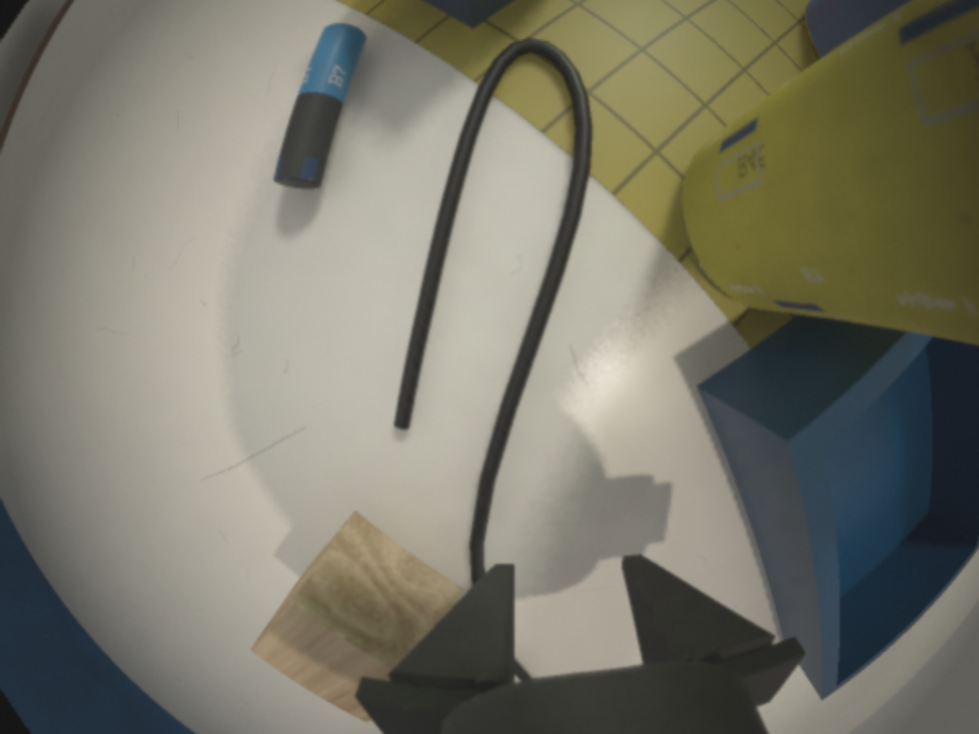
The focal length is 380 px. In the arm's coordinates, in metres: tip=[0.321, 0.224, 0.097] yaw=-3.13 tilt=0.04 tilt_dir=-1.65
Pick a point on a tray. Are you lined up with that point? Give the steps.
Tray: at (868, 475)
Where the gripper would land: (564, 540)
Gap right in the picture ≈ 0.127 m
Gap up in the picture ≈ 0.007 m
Picture right, in the arm's axes = (cos(yaw), sin(yaw)) = (cos(-3.13), sin(-3.13)) = (-1.000, -0.012)
Picture up, in the arm's axes = (-sin(yaw), cos(yaw)) = (0.012, -1.000)
Move = gap right * picture right + gap up * picture up = 0.127 * (-1.000, -0.012) + 0.007 * (0.012, -1.000) = (-0.127, -0.009) m
New position = tip + move = (0.321, 0.224) + (-0.127, -0.009) = (0.194, 0.215) m
Distance to move = sqrt((-0.127)^2 + (-0.009)^2) = 0.127 m
Lined up (within 0.02 m)? 0.127 >= 0.02, so no
